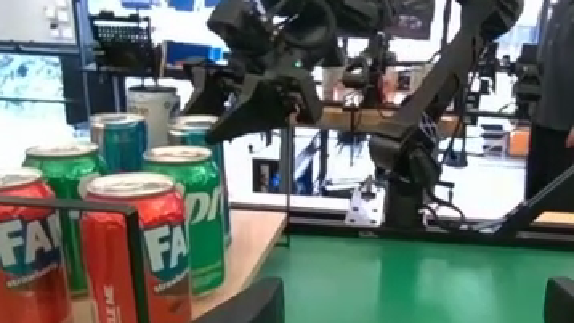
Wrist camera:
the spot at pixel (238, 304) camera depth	9.0 centimetres
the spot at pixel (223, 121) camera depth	54.3 centimetres
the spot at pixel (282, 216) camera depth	69.2 centimetres
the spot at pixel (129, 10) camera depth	386.7 centimetres
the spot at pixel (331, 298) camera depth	54.8 centimetres
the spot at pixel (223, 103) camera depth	59.8 centimetres
